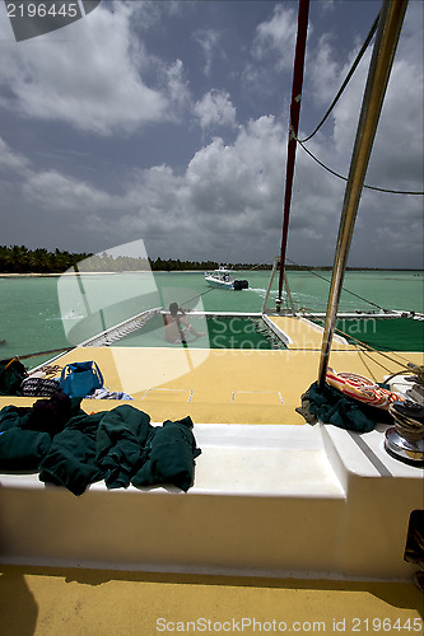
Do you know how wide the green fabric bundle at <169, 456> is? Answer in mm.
332 mm
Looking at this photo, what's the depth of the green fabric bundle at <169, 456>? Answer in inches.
87.3 in
